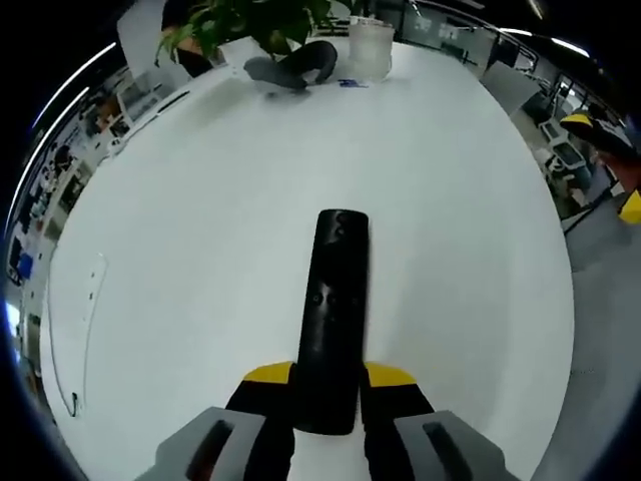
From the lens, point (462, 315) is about 13.3 cm away.
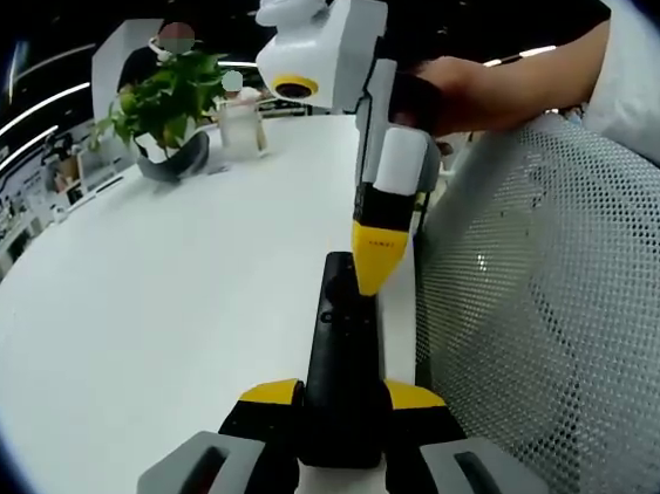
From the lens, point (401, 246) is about 11.7 cm away.
